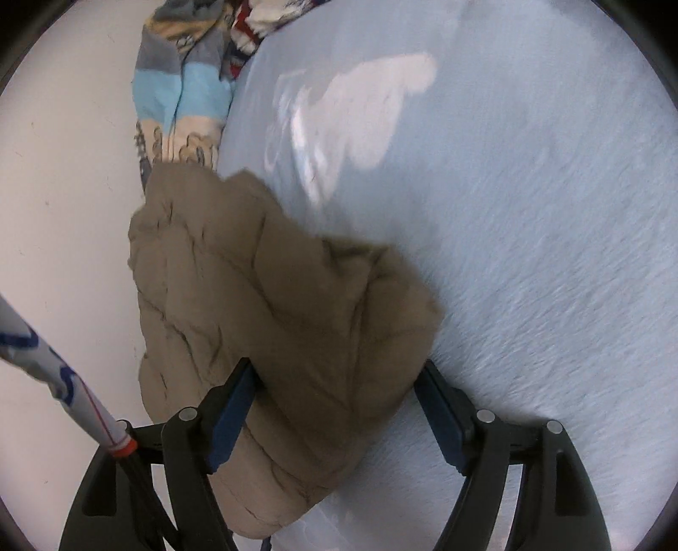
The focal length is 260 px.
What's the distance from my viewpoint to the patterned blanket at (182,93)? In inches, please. 12.8 inches
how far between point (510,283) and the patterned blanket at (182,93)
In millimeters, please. 577 millimeters
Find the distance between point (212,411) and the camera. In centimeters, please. 7.7 centimeters
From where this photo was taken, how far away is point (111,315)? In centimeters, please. 86.6 centimeters
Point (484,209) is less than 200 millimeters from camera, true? yes
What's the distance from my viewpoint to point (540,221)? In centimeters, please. 6.3 centimeters
